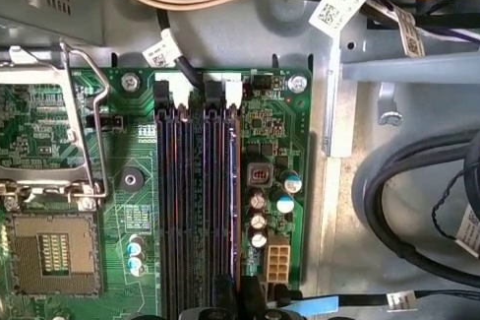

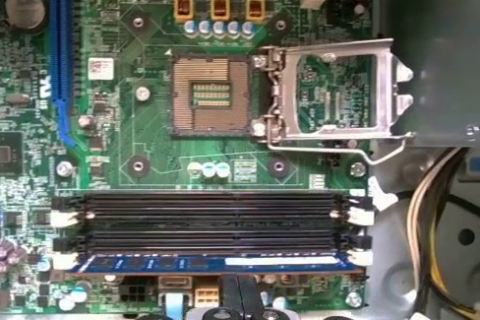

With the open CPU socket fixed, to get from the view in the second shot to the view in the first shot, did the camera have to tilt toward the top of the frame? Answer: yes
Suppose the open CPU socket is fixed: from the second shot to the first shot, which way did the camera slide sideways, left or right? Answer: right
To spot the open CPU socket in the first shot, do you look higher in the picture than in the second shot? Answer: no
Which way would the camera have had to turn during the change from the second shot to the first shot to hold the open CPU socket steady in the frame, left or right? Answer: left
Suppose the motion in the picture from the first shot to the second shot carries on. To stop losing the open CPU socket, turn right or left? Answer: right
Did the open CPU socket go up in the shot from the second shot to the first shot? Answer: no
